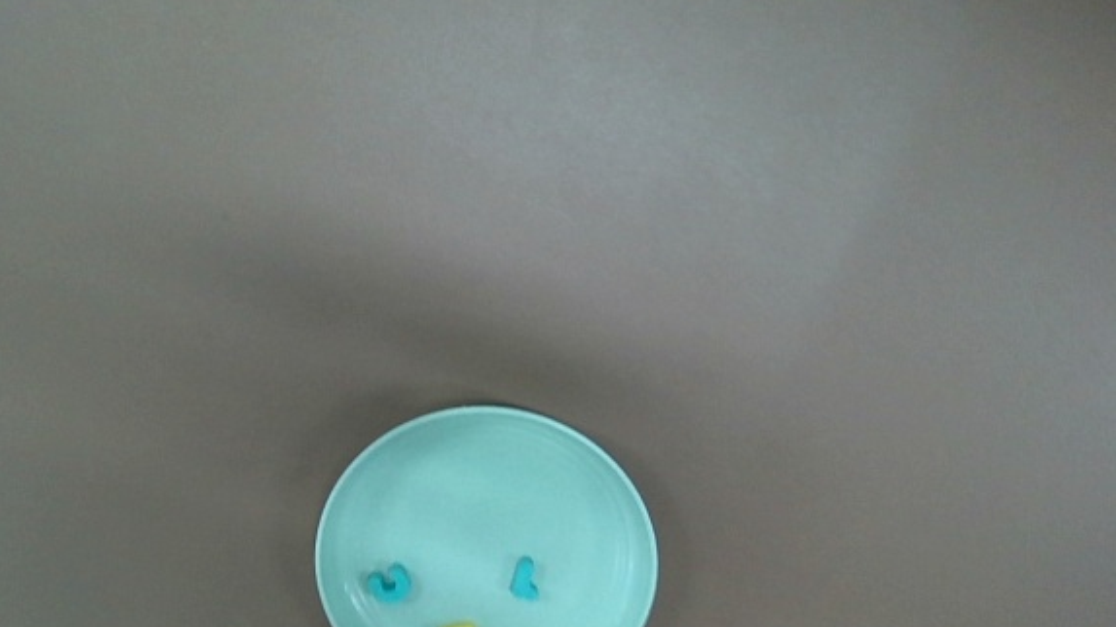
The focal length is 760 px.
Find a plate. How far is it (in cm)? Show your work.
Position in the image: (485, 546)
Opposite edges: (316, 561), (657, 561)
Size in the image = 657 − 316 = 341 px
Physical size ≈ 19.7 cm
Distance from the camera = focal length × physical size / size in the image = 760 × 19.7 / 341 = 43.9 cm
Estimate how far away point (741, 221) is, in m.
0.401
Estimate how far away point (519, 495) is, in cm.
44.7
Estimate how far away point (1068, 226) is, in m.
0.397
